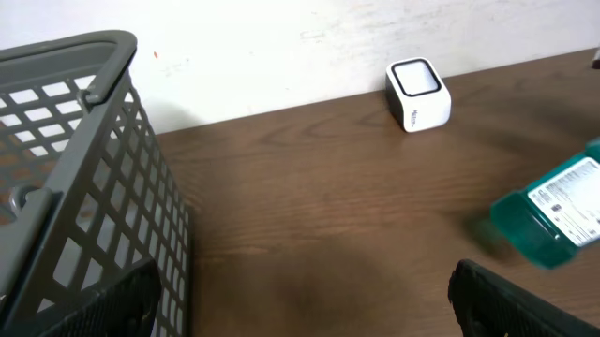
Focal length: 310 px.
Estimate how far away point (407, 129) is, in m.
0.551
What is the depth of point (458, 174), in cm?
47.4
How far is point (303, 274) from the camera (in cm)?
39.3
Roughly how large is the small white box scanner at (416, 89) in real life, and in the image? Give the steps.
Real size ≈ 13.8 cm
Edges: (409, 59), (426, 128)
Apparent size = √((426 - 409)² + (128 - 59)²) = 71 px
